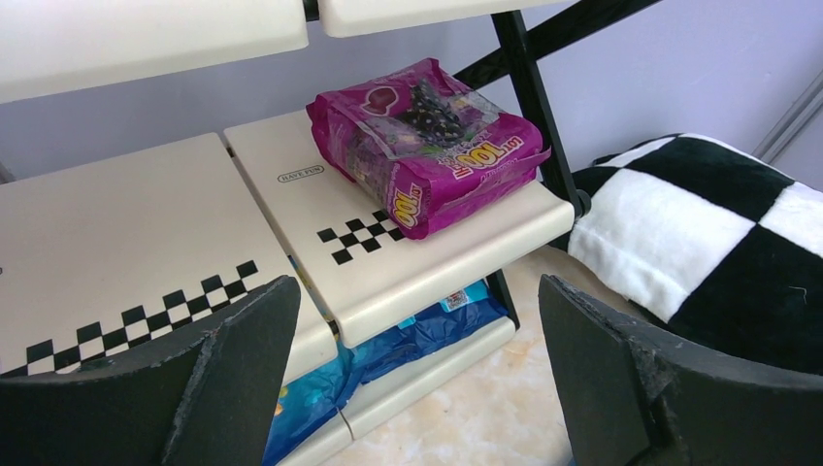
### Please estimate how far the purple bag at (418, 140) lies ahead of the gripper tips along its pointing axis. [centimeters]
Close to 18.4 centimeters.

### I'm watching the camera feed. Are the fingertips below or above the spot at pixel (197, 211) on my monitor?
The fingertips appear below the spot at pixel (197, 211) in the 2D image.

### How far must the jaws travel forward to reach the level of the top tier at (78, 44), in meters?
0.014 meters.

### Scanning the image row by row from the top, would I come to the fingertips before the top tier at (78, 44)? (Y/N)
N.

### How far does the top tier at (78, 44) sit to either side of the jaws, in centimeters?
Approximately 8.0 centimeters left.

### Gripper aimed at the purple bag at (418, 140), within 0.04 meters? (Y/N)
N.

